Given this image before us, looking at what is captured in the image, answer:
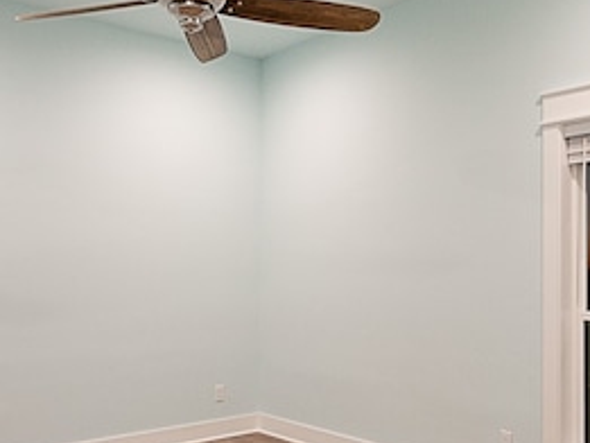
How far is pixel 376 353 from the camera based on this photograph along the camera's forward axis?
14.4 feet

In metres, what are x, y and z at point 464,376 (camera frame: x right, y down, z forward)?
(0.97, 0.88, 3.80)

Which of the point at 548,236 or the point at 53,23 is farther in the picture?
the point at 53,23

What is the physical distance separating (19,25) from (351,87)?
6.99 feet

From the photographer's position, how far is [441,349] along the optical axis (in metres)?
3.95

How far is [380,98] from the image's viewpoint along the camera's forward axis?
4.51 metres

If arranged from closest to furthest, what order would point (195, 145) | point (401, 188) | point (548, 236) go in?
point (548, 236), point (401, 188), point (195, 145)

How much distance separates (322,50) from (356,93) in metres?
0.50

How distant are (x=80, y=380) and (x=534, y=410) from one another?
2.87 meters

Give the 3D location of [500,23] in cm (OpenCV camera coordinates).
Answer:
(112, -105, 378)

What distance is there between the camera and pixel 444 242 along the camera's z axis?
3.99 metres

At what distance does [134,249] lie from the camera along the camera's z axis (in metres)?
4.84

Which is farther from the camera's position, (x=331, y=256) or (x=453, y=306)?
(x=331, y=256)

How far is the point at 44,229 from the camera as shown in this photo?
4.47m

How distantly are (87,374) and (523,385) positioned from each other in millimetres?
2793

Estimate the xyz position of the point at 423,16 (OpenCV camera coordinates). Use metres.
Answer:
(0.78, -1.21, 4.25)

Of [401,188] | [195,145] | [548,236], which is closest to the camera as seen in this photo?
[548,236]

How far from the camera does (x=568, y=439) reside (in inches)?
131

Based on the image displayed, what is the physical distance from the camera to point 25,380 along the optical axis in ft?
14.1

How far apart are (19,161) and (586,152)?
3.32 m

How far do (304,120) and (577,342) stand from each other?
8.47ft

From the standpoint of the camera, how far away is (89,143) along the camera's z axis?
185 inches

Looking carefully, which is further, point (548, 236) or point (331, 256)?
point (331, 256)
